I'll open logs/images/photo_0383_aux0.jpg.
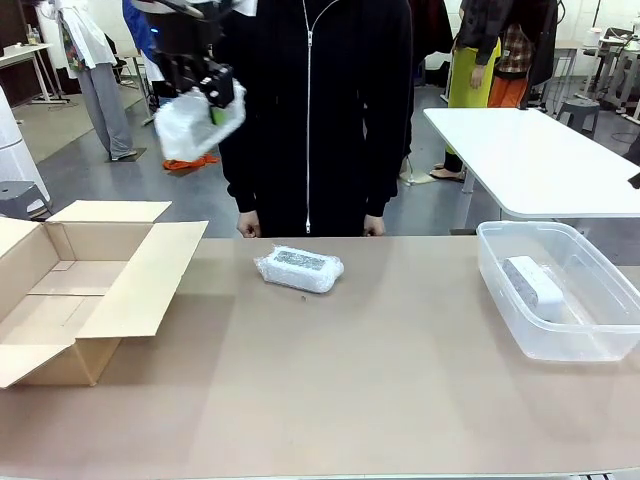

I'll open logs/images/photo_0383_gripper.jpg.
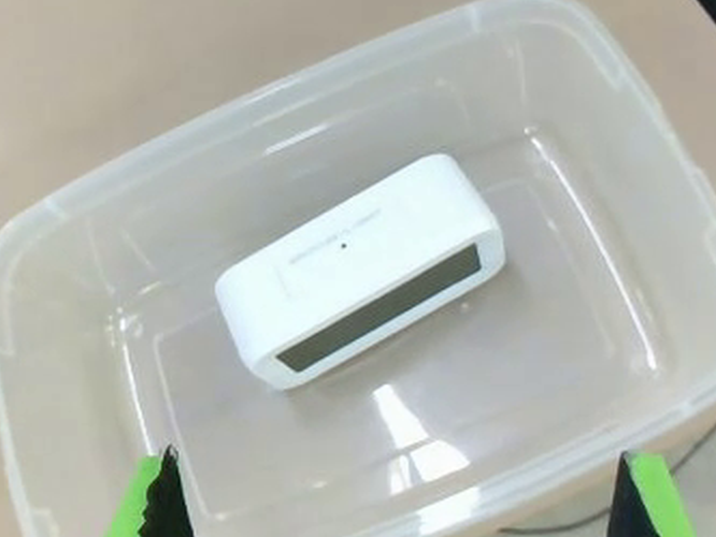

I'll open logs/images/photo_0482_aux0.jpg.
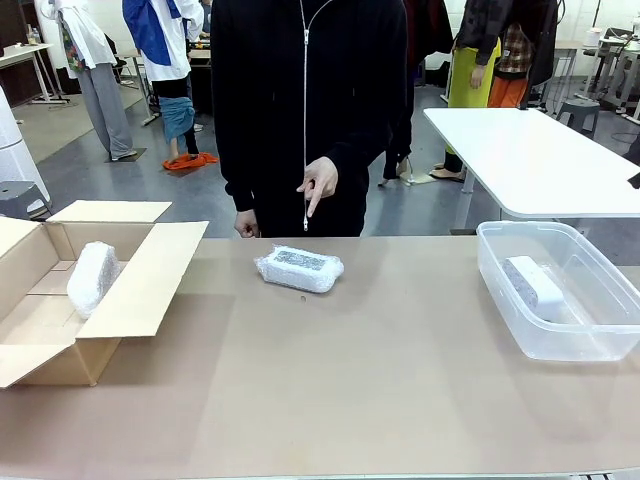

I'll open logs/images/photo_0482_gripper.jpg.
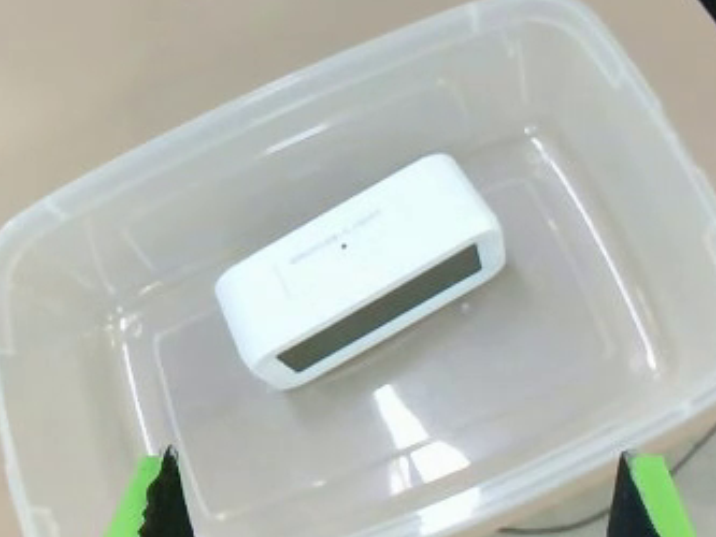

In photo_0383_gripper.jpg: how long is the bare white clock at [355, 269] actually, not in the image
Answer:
Roughly 5.2 inches.
